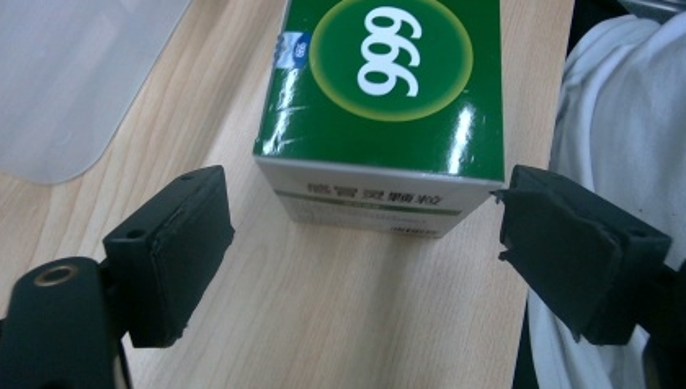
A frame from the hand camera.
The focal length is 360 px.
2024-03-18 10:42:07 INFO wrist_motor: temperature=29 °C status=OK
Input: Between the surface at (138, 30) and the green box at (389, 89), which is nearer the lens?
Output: green box at (389, 89)
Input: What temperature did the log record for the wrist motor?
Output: The log recorded a wrist motor temperature of 29 °C.
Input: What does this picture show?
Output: It shows a black two-fingered gripper positioned around a green and white box on a light wooden surface.
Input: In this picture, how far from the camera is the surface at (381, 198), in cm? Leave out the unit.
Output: 12.5
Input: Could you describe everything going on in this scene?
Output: A green and white box with 999 printed on its top sits on a light wood-grain surface, between two black gripper fingers. A translucent plastic item is at the upper left, and some pale, crumpled fabric is on the right.
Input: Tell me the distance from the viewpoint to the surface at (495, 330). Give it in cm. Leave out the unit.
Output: 15.9
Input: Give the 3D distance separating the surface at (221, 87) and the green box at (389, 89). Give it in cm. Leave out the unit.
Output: 12.7
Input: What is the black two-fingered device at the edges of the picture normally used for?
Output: Grasping and holding objects
